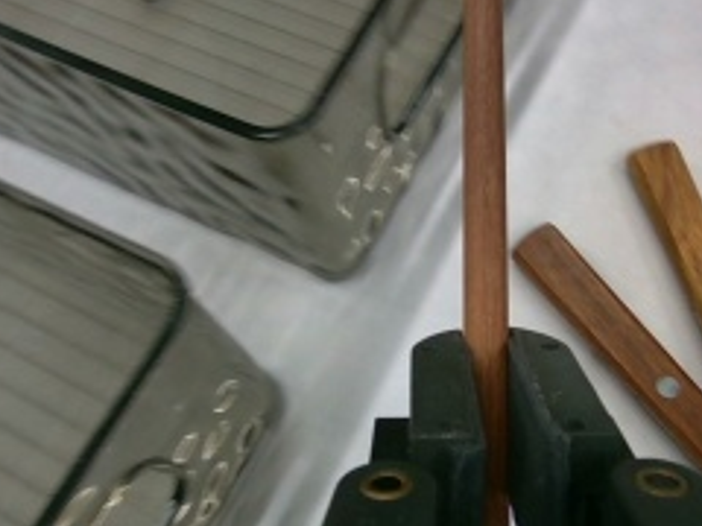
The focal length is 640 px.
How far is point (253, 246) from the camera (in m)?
0.21
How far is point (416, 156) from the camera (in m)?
0.20
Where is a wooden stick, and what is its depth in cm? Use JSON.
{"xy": [487, 325], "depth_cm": 9.3}
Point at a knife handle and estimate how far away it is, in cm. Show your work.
Location: (586, 302)
Endpoints: (628, 385), (664, 351)
Apparent size = sqrt((664 - 628)^2 + (385 - 351)^2) = 50 px
Physical size: about 1.4 cm
Depth = focal length * physical size / apparent size = 640 * 1.4 / 50 = 17.9 cm
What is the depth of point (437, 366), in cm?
9.0
